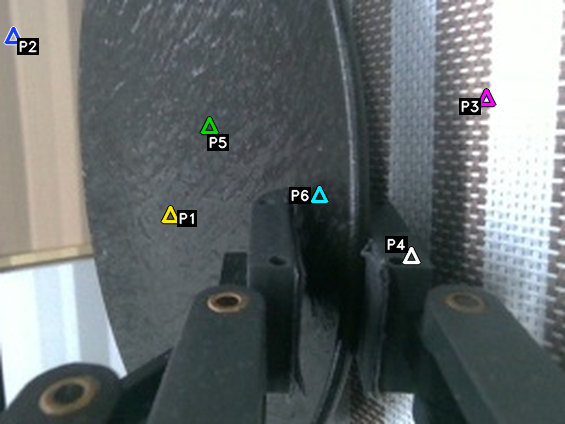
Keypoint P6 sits 3.5 inches from the camera.
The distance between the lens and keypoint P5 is 5.6 inches.
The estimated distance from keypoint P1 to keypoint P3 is 5.1 inches.
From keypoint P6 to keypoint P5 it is 2.6 inches.
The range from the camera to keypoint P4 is 2.8 inches.
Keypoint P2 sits 41.8 inches from the camera.
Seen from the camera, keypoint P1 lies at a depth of 7.1 inches.
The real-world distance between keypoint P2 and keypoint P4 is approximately 49.5 inches.
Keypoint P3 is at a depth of 3.2 inches.
